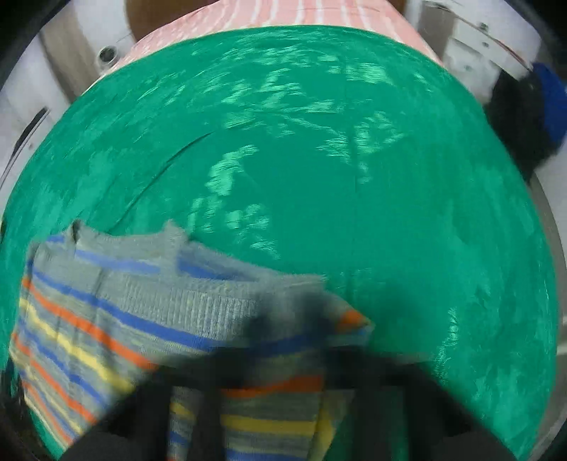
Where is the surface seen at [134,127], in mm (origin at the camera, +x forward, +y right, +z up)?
(201, -198, 149)

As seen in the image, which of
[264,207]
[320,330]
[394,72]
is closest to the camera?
[320,330]

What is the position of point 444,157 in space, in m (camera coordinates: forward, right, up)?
(0.140, 0.138, 0.072)

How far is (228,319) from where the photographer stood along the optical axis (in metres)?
0.101

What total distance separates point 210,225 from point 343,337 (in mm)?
106

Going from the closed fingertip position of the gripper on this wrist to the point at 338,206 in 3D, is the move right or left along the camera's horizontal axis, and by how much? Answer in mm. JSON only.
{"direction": "right", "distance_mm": 32}

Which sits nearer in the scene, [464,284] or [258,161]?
[464,284]

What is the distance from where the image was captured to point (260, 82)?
208 millimetres

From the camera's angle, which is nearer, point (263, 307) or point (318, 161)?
point (263, 307)

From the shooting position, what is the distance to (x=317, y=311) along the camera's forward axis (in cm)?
10.3

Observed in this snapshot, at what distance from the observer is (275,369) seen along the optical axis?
0.090 meters

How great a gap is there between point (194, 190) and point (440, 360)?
0.204 meters

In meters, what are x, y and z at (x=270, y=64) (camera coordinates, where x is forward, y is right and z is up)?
(0.234, -0.022, 0.256)

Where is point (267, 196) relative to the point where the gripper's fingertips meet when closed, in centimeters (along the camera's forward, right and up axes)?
(1.1, -1.4, 6.6)

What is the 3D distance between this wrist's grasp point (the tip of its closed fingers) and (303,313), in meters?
0.028

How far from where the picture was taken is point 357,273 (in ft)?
0.375

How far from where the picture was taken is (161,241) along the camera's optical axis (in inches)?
5.06

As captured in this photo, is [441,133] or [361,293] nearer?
[361,293]

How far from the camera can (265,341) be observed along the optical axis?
95mm

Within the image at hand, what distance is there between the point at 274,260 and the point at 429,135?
0.181 metres

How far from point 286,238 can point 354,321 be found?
0.201ft

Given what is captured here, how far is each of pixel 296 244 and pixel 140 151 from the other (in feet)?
0.648

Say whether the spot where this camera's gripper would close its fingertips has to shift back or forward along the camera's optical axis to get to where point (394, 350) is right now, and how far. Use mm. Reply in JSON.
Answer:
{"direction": "back", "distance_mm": 31}

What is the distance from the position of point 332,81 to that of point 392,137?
0.379 ft

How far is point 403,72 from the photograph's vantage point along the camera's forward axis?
0.214 metres

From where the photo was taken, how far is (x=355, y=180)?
0.453 feet

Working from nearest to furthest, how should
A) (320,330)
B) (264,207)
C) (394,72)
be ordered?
(320,330) → (264,207) → (394,72)
